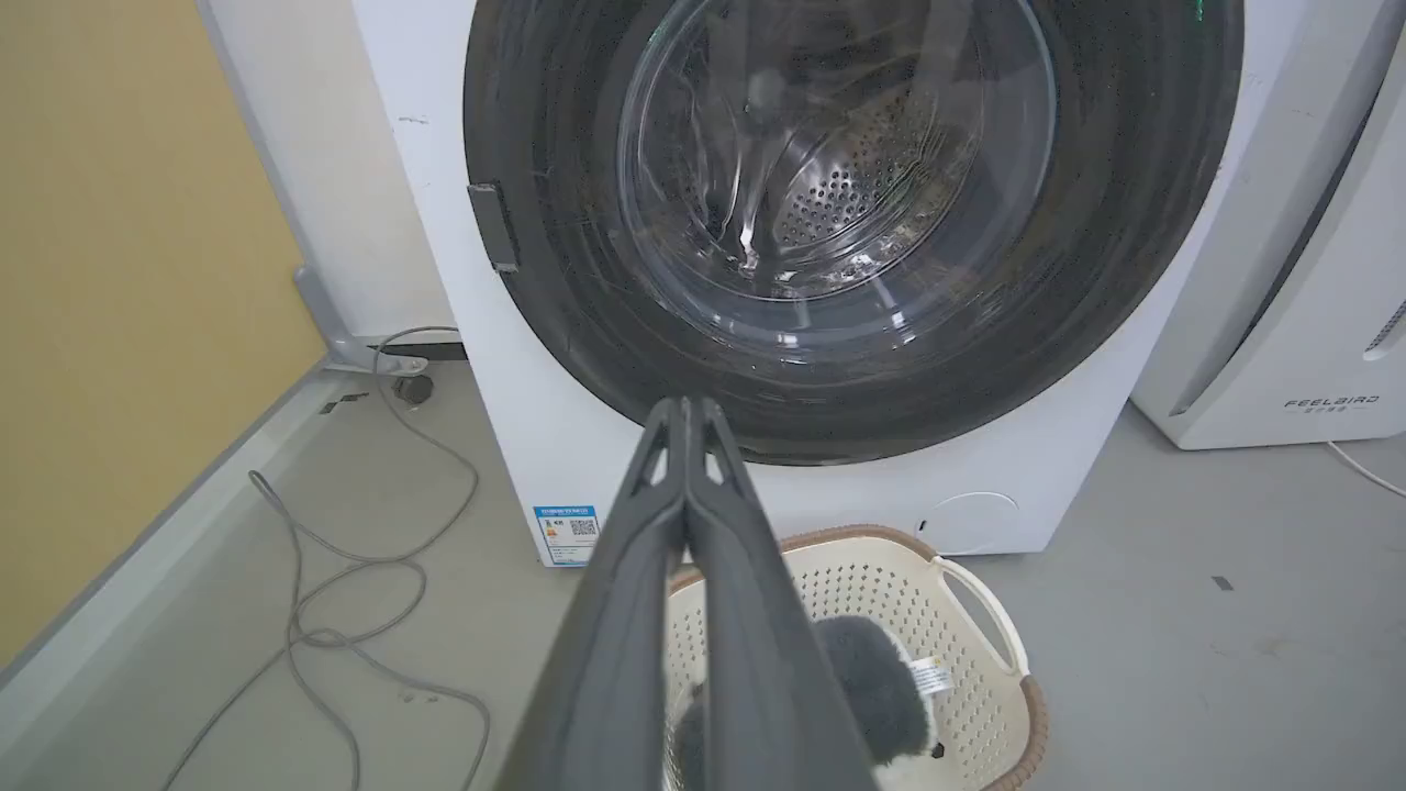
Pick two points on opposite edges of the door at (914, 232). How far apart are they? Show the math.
Physical size ≈ 48.2 cm
Endpoints: (480, 232), (1186, 232)
Size in the image = 1186 - 480 = 706 px
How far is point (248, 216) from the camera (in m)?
0.831
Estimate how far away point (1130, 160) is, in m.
0.334
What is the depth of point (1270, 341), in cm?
62.9
